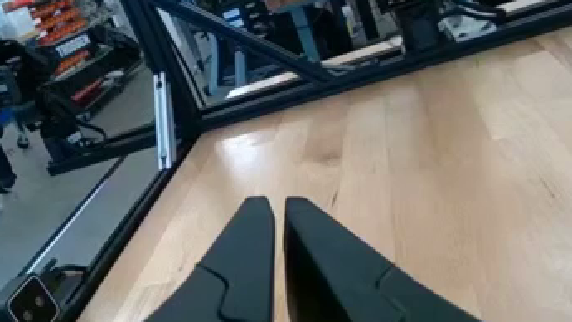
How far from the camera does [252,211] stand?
9.3 centimetres

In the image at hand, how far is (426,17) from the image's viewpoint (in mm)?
706

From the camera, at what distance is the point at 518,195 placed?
41.2 cm

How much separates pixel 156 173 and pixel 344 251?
682mm

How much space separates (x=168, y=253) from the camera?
0.512m

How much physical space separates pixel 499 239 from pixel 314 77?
437mm

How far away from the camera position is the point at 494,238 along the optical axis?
378 millimetres

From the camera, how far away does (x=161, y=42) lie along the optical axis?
0.765 m

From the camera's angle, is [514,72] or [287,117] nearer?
[514,72]

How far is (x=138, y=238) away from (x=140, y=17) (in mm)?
350

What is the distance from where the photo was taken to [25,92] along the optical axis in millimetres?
855

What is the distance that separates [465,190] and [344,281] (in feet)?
1.272

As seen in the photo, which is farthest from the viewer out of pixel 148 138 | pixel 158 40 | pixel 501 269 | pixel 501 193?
pixel 148 138

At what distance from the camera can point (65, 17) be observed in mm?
4731

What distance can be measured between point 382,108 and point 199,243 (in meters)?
0.280

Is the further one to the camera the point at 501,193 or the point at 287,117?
the point at 287,117

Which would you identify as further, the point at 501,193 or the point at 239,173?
the point at 239,173

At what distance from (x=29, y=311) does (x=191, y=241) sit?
6.13 inches

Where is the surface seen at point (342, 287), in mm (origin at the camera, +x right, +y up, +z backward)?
(7, -17, -75)

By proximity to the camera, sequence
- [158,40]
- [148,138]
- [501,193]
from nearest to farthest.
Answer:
[501,193]
[158,40]
[148,138]

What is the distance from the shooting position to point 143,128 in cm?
86.7

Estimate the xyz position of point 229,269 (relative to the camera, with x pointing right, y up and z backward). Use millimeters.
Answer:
(-8, -15, -72)

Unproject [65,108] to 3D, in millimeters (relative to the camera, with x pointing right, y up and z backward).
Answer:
(-376, 88, -872)
